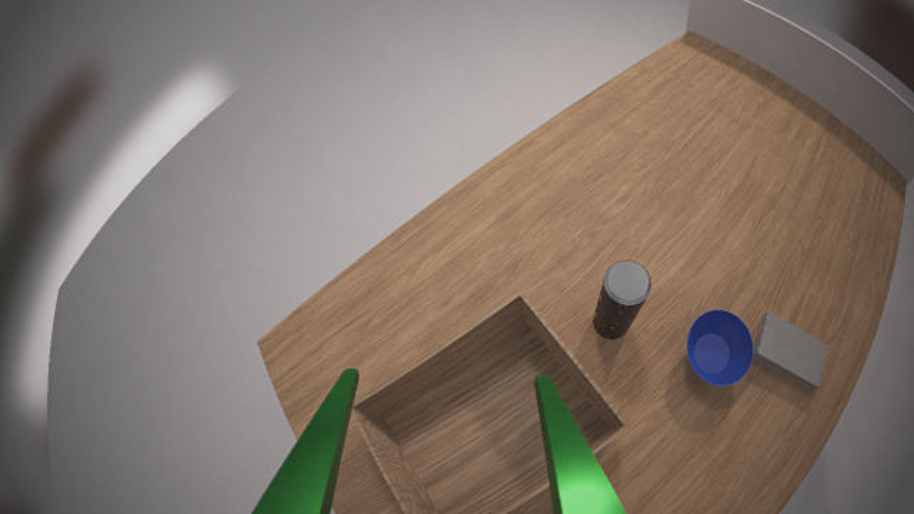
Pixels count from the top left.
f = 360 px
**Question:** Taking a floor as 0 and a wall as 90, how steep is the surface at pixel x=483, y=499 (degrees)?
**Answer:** 0

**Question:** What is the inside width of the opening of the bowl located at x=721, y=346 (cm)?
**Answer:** 10

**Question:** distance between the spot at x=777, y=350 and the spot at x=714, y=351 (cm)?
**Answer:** 10

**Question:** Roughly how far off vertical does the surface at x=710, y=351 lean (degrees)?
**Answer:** 90

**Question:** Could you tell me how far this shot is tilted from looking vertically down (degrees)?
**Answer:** 33

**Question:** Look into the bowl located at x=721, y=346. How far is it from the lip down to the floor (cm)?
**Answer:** 3

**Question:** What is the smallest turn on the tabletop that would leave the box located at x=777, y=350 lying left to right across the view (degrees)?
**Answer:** 36

